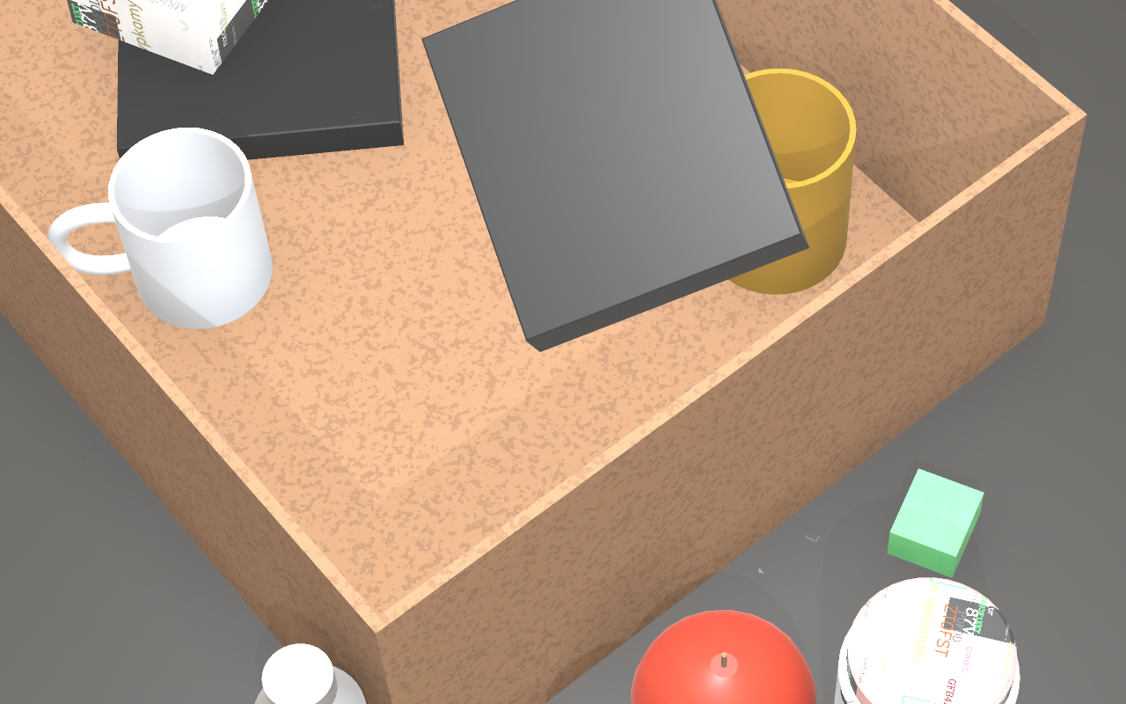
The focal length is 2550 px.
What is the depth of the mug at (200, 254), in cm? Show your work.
Real size ≈ 10.1 cm
Endpoints: (116, 165), (251, 308)
Apparent size = sqrt((251 - 116)^2 + (308 - 165)^2) = 197 px
Distance = focal length * real size / apparent size = 2550 * 10.1 / 197 = 130.7 cm
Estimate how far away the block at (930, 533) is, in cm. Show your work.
Real size ≈ 4.3 cm
Endpoints: (919, 564), (951, 480)
Apparent size = sqrt((951 - 919)^2 + (564 - 480)^2) = 90 px
Distance = focal length * real size / apparent size = 2550 * 4.3 / 90 = 121.8 cm
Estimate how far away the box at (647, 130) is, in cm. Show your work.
Real size ≈ 13.9 cm
Endpoints: (476, 195), (750, 92)
Apparent size = sqrt((750 - 476)^2 + (195 - 92)^2) = 293 px
Distance = focal length * real size / apparent size = 2550 * 13.9 / 293 = 121.0 cm
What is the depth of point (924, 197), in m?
1.30
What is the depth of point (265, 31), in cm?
138.4
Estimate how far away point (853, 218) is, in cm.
132.5
